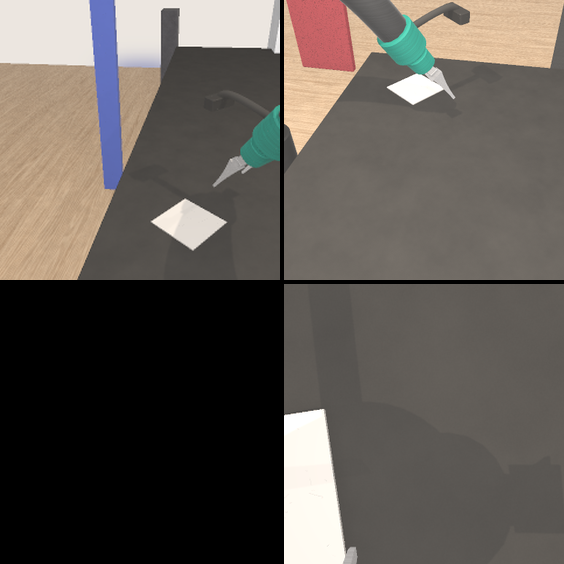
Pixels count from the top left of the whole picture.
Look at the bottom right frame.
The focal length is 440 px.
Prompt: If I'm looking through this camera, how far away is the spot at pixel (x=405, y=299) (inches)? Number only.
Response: 8.0

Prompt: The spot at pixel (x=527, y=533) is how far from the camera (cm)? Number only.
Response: 19.5

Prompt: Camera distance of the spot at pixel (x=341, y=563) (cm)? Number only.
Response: 19.8

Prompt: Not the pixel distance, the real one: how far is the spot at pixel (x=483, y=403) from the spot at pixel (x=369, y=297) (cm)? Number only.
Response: 7.2

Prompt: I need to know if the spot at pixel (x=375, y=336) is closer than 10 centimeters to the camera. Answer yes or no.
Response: no

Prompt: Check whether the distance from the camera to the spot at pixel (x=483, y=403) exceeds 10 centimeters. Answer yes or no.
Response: yes

